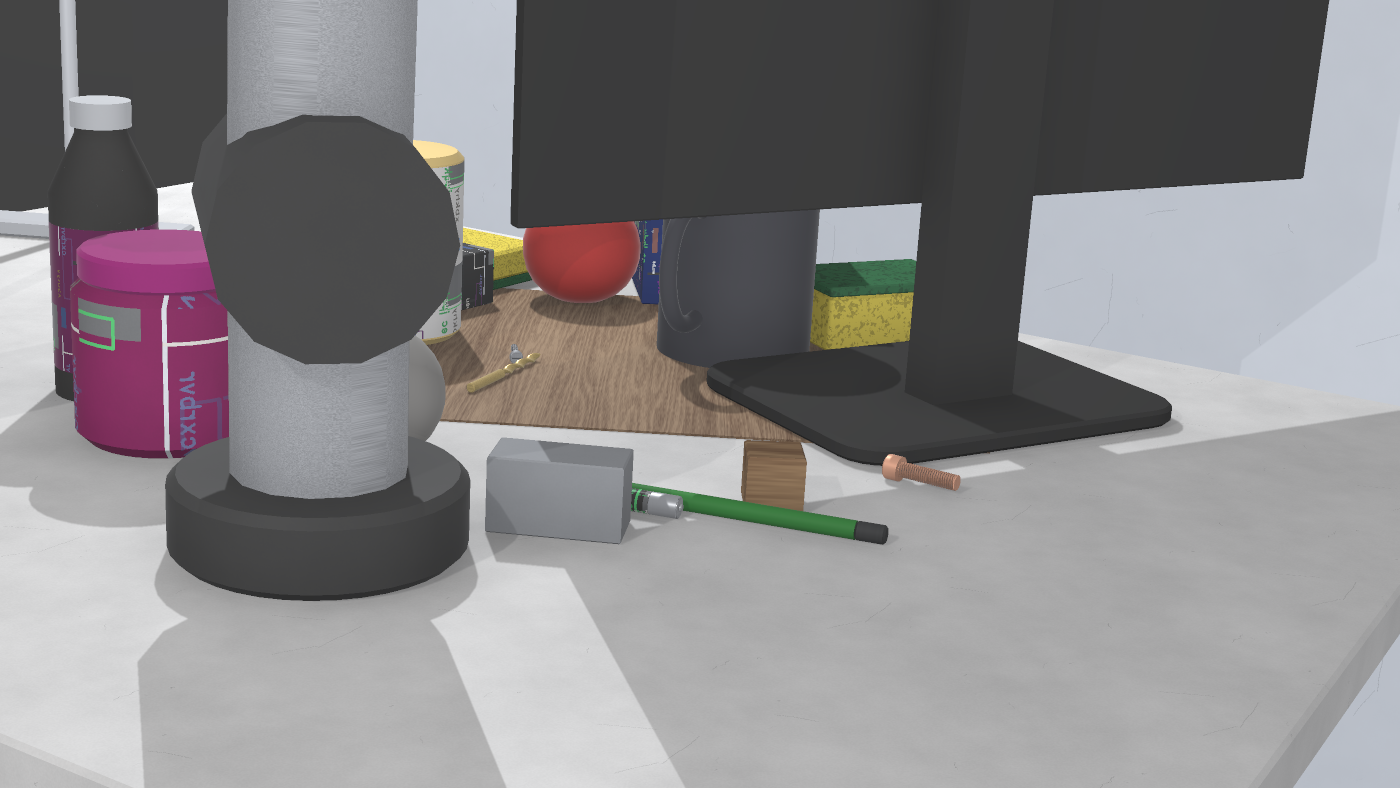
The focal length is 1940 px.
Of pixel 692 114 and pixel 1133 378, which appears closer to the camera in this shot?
pixel 692 114

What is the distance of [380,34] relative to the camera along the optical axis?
74.1cm

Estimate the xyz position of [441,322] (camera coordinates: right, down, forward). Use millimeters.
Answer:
(-151, -42, 1135)

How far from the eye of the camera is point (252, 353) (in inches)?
30.39

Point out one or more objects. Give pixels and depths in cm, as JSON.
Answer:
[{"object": "block", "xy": [774, 474], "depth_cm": 89.1}, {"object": "monitor", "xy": [910, 136], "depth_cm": 101.8}]

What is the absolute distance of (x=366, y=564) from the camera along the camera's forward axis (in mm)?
769

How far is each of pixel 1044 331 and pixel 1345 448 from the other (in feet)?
1.444

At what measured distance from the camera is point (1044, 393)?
107.5 cm

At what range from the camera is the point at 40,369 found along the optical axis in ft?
3.447

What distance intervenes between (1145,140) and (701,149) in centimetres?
29.5

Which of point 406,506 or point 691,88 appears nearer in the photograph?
point 406,506

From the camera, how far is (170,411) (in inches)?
35.88

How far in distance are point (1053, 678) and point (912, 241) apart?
0.806 m

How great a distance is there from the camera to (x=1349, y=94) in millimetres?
1318

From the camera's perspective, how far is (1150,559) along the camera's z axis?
868mm

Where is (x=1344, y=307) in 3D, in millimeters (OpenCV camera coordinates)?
(447, -60, 1350)

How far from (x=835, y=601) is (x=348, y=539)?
7.84 inches

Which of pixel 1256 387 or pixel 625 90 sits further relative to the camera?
pixel 1256 387
